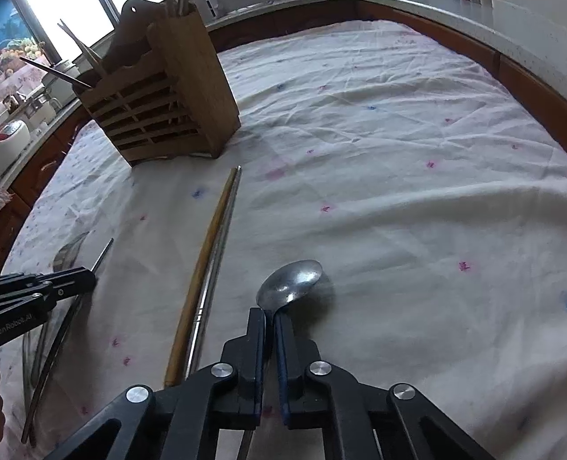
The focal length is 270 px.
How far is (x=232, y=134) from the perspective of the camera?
26.2 centimetres

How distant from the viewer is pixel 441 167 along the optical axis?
6.49 inches

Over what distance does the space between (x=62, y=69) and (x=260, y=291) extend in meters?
2.010

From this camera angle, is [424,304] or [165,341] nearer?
[424,304]

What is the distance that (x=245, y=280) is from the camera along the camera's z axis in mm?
153

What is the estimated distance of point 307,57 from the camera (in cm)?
36.4

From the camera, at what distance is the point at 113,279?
0.604 ft

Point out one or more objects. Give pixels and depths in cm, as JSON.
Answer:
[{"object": "spoon", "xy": [291, 283], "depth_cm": 13.1}]

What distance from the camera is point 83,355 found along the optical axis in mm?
147

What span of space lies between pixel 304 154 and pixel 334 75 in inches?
6.57

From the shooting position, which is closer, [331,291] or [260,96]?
[331,291]

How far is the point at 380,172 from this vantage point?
177mm

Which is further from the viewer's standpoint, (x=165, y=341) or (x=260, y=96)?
(x=260, y=96)

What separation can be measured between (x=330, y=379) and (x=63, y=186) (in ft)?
1.670

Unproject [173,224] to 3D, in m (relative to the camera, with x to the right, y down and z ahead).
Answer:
(-0.086, -0.005, 0.203)

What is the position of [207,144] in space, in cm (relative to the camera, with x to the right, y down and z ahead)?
(-7.0, -8.0, 23.8)

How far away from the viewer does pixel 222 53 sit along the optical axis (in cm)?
47.2

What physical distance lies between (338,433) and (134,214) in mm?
242
